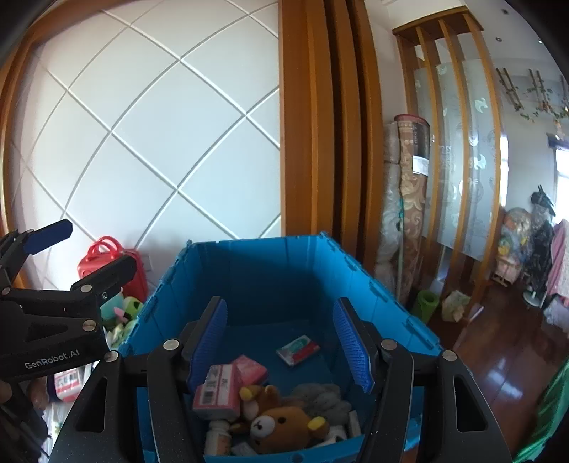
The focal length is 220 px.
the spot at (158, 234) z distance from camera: 836 millimetres
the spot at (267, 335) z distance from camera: 642 millimetres
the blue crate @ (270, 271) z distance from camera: 655 millimetres
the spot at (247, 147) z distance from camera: 853 millimetres
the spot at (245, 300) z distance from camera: 665 millimetres
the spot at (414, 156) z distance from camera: 944 millimetres
